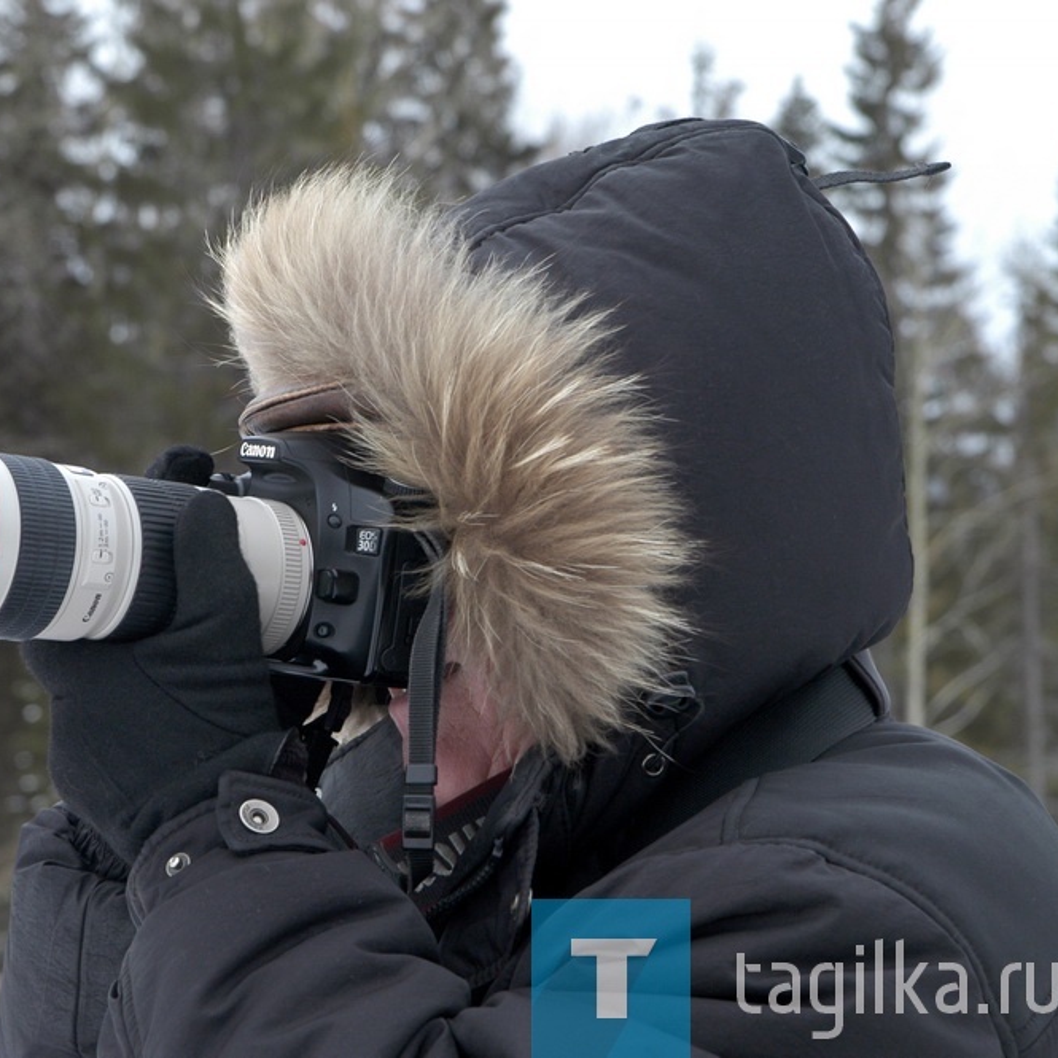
What's the depth to the point at column 26, row 509?
[A] 96.0 cm [B] 241.4 cm [C] 152.2 cm

[A] 96.0 cm

How far does the camera sit from the camera at column 35, row 540?
[A] 95.5 cm [B] 159.2 cm [C] 57.3 cm [D] 34.4 cm

[A] 95.5 cm

how far away is the black glove at column 166, row 692 from the camera in this shot
[A] 94.4 cm [B] 61.5 cm

[A] 94.4 cm

What distance is the fur trim from the camera at?
[A] 162.8 cm [B] 272.2 cm [C] 97.4 cm

[C] 97.4 cm

Judging from the image, how far is the jacket hood at column 611, row 417 from the camera at column 35, row 540?
[A] 25.2 cm [B] 11.8 cm [C] 54.1 cm [D] 5.5 cm

[A] 25.2 cm

What's the depth to the zoom ring at column 37, row 551?
[A] 157.5 cm [B] 95.3 cm

[B] 95.3 cm

